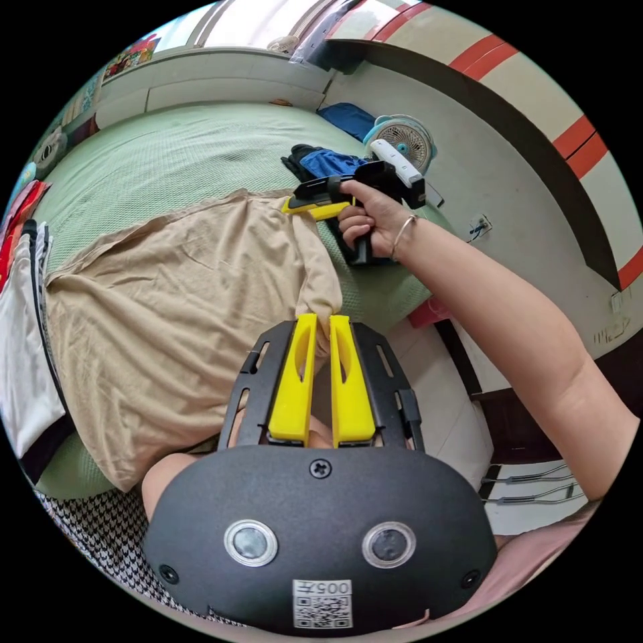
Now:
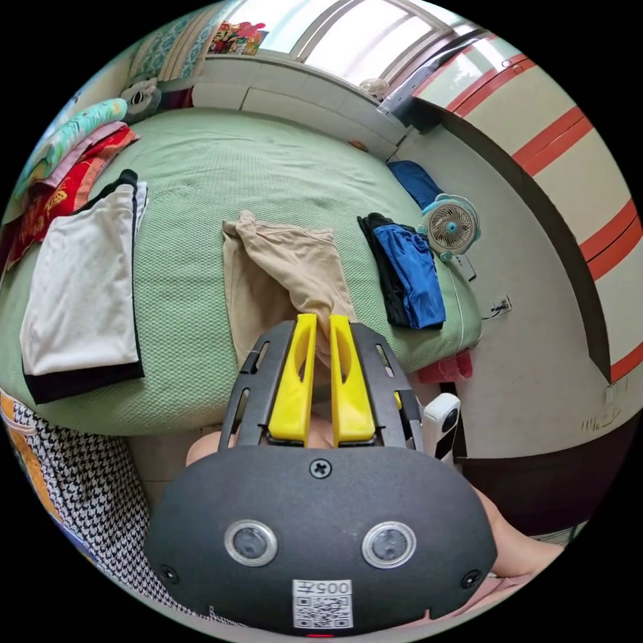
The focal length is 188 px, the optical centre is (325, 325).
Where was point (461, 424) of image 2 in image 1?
[467, 360]
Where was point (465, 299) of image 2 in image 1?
[439, 226]
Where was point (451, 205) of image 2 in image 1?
[395, 125]
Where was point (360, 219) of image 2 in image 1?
[284, 159]
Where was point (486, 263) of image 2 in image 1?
[451, 185]
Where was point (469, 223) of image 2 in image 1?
[421, 140]
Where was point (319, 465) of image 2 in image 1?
on the gripper
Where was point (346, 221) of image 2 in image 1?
[267, 166]
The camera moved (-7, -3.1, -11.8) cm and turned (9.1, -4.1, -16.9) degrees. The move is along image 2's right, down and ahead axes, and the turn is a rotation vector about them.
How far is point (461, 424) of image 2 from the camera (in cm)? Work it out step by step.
In image 1: (467, 360)
Lens distortion: too large to triangulate
Estimated depth ≈ 112.2 cm
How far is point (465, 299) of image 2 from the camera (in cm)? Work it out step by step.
In image 1: (439, 226)
Lens distortion: too large to triangulate
Estimated depth ≈ 80.1 cm
